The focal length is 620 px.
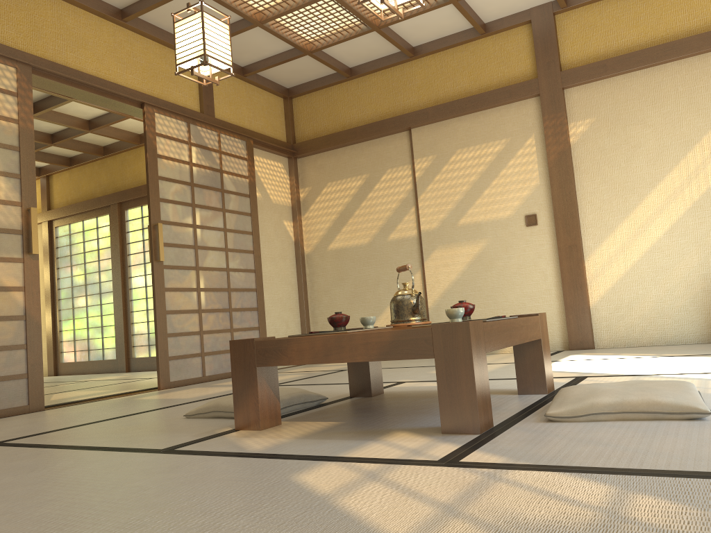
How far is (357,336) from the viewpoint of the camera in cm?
214

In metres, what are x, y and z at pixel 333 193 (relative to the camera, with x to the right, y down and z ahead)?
(-0.23, -0.77, 6.51)

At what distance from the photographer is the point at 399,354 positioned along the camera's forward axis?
80.9 inches

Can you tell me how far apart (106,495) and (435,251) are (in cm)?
460

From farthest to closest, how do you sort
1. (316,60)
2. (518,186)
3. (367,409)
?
(316,60) > (518,186) > (367,409)

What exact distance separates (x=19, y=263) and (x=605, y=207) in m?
4.38

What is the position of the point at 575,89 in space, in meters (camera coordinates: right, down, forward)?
(1.88, -1.51, 5.25)

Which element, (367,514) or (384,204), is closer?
(367,514)

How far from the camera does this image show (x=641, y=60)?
4934 mm

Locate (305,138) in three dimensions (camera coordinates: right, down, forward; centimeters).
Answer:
(-55, -139, 668)

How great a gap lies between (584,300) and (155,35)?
419 centimetres

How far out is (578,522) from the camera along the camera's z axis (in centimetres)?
106

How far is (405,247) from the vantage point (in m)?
6.06

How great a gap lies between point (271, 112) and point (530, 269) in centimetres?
316

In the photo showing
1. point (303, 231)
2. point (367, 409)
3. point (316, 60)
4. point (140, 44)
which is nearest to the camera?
point (367, 409)

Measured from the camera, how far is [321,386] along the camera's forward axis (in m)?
3.88

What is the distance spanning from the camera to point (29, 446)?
2439mm

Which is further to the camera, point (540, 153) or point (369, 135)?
point (369, 135)

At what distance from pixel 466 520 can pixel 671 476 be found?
487mm

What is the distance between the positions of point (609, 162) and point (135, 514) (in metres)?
4.76

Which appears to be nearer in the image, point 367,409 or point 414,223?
point 367,409

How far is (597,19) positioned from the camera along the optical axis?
519 cm

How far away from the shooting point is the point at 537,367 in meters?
2.68
